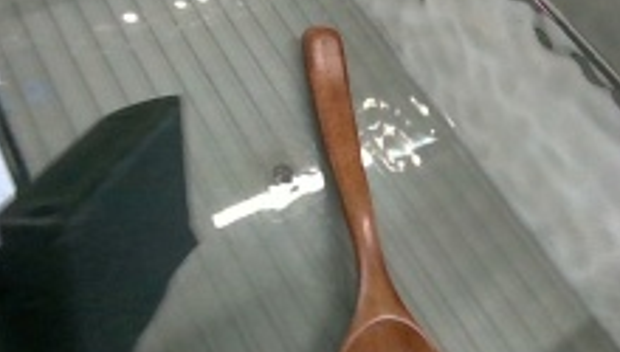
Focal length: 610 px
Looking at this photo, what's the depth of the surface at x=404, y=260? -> 21.3 cm
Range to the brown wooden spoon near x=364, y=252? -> 19.9 cm
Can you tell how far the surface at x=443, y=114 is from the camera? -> 24.5 cm
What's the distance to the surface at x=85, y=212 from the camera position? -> 7.2 cm
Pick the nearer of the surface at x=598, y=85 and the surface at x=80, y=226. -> The surface at x=80, y=226
